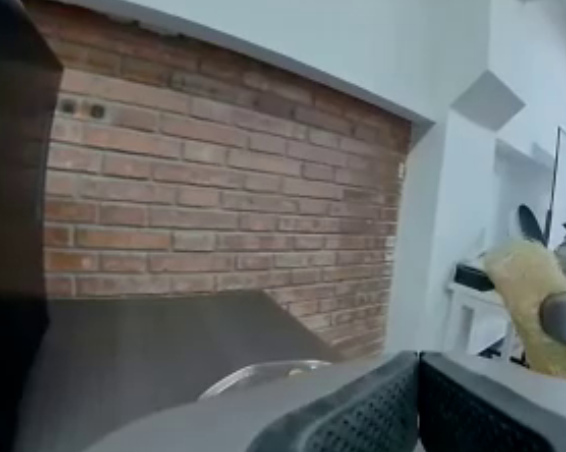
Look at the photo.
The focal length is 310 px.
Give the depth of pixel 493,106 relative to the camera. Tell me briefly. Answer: The distance from the camera to pixel 493,106 is 1020 millimeters.
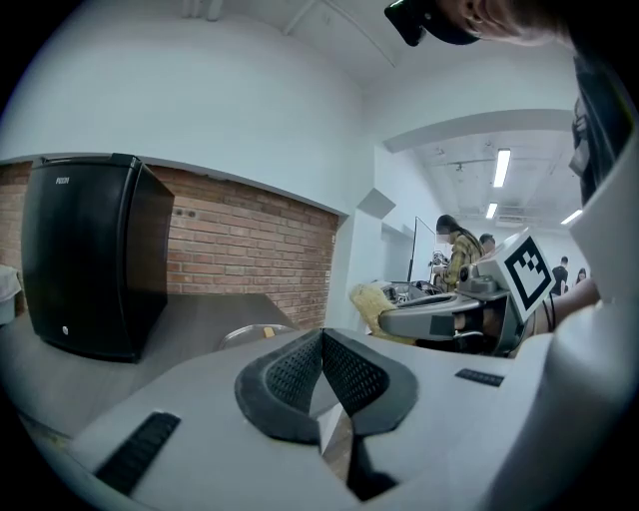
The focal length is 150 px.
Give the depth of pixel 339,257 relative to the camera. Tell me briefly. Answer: The distance from the camera to pixel 339,257 is 1258 millimeters.
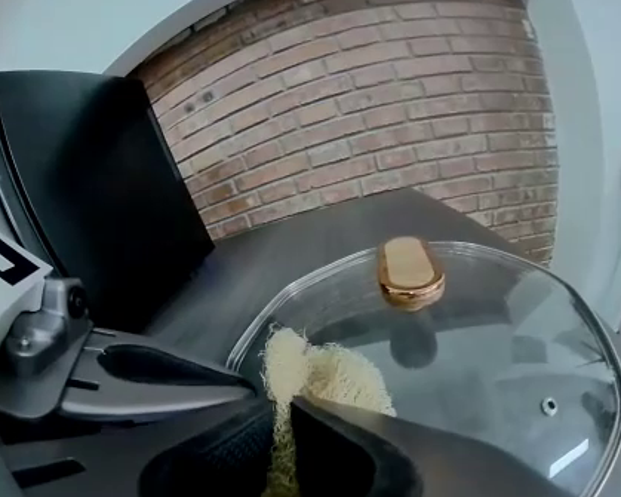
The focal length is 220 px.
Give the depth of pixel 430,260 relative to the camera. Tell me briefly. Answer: The distance from the camera to pixel 430,260 is 124 millimeters.
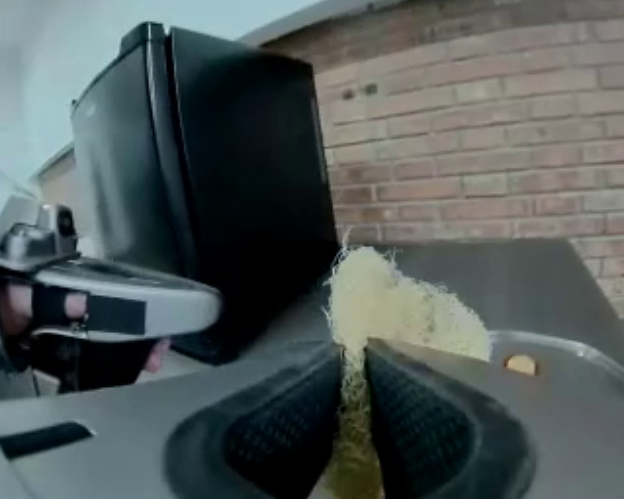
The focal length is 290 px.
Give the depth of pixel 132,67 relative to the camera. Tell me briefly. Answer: The distance from the camera to pixel 132,67 is 325 millimeters.
